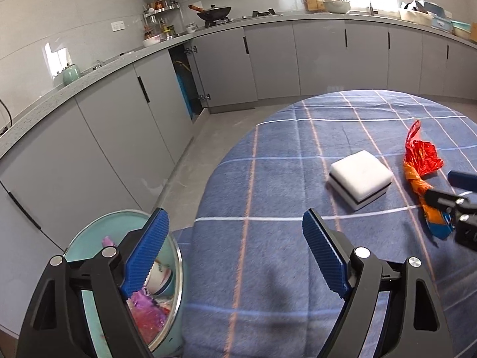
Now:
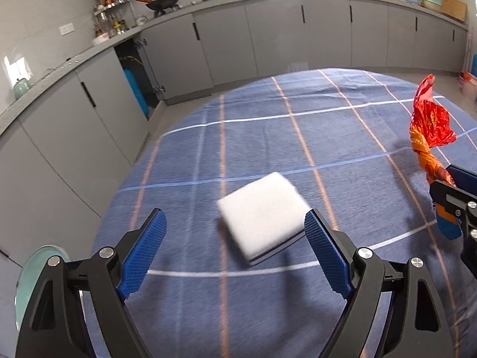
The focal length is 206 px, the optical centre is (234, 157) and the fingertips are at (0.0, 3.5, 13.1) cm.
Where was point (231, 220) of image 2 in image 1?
[344, 175]
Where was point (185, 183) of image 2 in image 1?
[293, 157]
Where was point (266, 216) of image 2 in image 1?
[367, 172]
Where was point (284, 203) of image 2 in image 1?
[374, 167]
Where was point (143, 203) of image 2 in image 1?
[257, 170]
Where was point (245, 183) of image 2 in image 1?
[343, 157]
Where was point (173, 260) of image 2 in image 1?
[296, 209]
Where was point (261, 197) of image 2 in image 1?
[359, 163]
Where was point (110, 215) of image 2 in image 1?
[221, 179]
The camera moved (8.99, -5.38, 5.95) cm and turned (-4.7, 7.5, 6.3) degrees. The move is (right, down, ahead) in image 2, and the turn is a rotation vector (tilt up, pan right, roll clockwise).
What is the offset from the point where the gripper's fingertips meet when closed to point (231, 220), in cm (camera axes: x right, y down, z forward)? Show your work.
Same point in image 1: (344, 175)
Lens distortion: too large to triangulate
Depth ≈ 14.2 cm
Right of the camera ≈ -0.2 cm
Down from the camera ≈ 4.5 cm
From the fingertips = (right, down, depth) - fingertips = (-0.2, 4.5, 14.2) - (0.0, 3.5, 13.1) = (-0.2, 1.0, 1.1) cm
If I closed now, would that point be between the fingertips? maybe
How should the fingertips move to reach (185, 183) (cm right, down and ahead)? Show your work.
Same point in image 1: (293, 157)
Lens distortion: small
With the camera's turn undone = (293, 157) rotated by (4.7, -7.5, -6.3) degrees = (264, 135)
Shift in x = 264 - 185 = 79 px
Pixels from centre = 264 - 234 = 30 px
Depth = (focal length × move right - pixels from centre × move ahead) / shift = (206 × 8.99 - 30 × 5.95) / 79 = (1851.94 - 178.5) / 79 = 1673.44 / 79 = 21.2 cm
Right of the camera = (x - centre x) × depth / focal length = (185 - 234) × 21.2 / 206 = -5.0 cm
Down from the camera = (y - centre y) × depth / focal length = (183 - 157) × 21.2 / 206 = 2.7 cm
From the fingertips = (right, down, depth) - fingertips = (-5.0, 2.7, 21.2) - (0.0, 3.5, 13.1) = (-5.0, -0.8, 8.1) cm
If I closed now, would that point be between the fingertips? no
